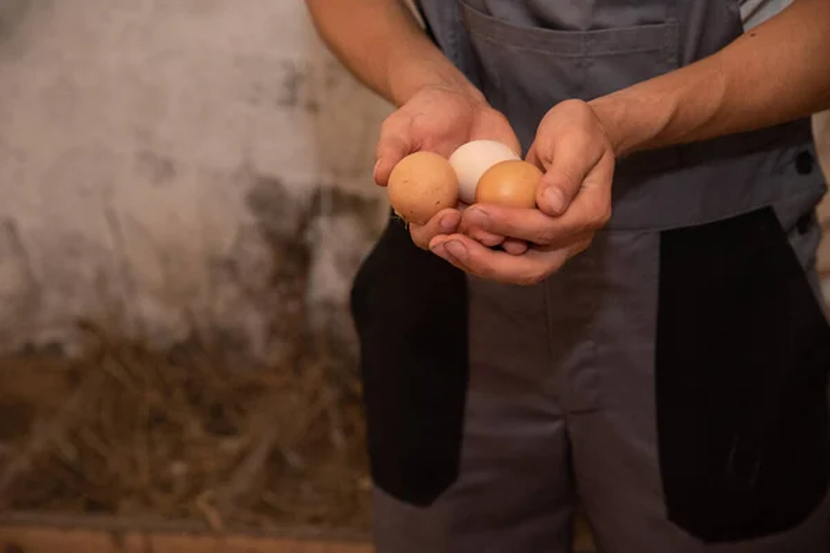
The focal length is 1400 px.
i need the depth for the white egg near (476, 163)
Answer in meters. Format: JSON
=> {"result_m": 0.943}
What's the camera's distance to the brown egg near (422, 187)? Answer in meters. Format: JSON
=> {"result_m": 0.914}
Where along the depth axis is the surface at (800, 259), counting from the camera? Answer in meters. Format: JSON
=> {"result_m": 1.015}
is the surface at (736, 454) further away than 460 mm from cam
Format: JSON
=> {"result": true}
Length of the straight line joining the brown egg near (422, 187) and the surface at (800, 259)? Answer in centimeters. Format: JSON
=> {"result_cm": 29.5}
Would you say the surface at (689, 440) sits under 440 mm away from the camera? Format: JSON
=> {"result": false}
